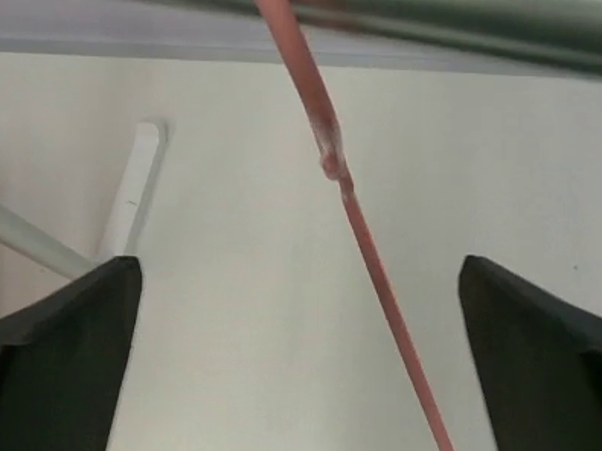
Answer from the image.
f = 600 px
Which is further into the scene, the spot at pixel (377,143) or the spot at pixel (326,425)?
spot at pixel (377,143)
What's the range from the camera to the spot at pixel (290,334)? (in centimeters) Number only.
58
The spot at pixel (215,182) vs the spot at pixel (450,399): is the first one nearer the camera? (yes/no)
no
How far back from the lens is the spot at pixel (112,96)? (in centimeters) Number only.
70
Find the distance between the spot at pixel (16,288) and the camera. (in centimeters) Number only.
63
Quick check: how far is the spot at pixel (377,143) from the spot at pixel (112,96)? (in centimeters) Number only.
32
